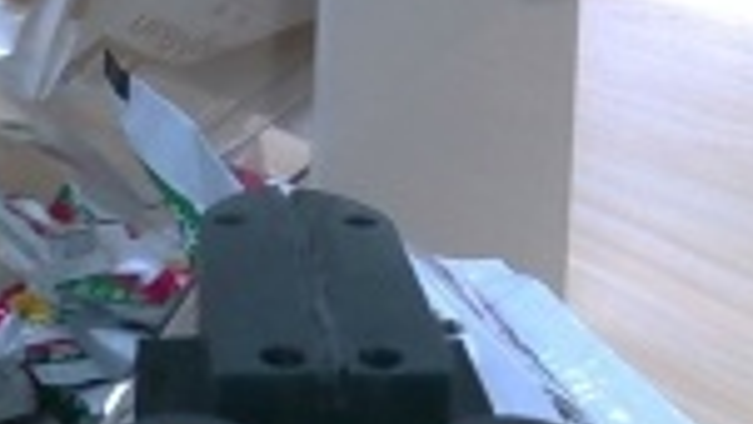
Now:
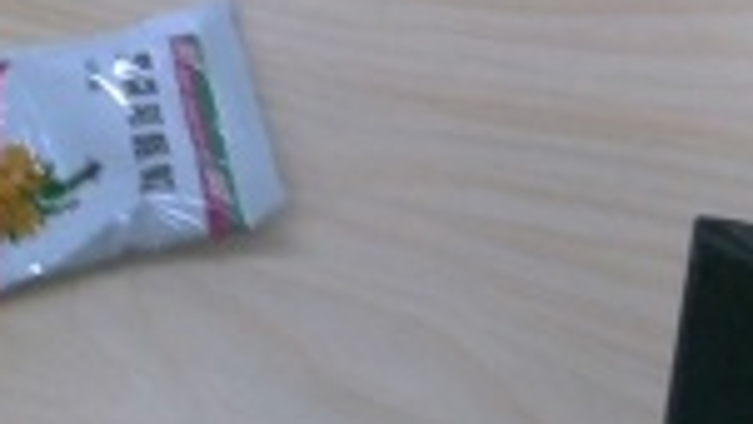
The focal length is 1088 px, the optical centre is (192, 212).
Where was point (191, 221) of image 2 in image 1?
out of view
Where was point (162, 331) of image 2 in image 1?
out of view
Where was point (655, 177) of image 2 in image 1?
out of view
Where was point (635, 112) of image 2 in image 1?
out of view
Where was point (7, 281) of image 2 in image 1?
out of view
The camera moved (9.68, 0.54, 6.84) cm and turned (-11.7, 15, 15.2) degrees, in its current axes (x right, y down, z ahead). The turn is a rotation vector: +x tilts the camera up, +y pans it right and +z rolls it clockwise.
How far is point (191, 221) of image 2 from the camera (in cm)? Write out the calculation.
In image 1: out of view, so can't triangulate
Depth ≈ 21.3 cm
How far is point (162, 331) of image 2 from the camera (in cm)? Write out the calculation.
In image 1: out of view, so can't triangulate
Depth ≈ 20.3 cm
